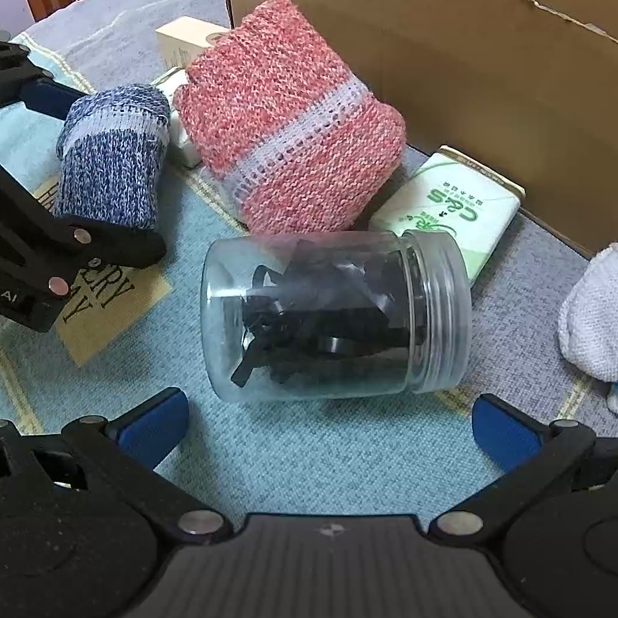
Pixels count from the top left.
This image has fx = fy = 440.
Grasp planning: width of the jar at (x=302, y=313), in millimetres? Somewhere near 48 millimetres.
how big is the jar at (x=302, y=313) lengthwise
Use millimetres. Roughly 76 millimetres at its longest.
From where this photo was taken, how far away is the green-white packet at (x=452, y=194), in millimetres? Around 177 millimetres.
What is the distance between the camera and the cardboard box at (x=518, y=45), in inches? 5.2 inches, roughly.
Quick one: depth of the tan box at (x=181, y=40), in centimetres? Depth: 21.2 centimetres.
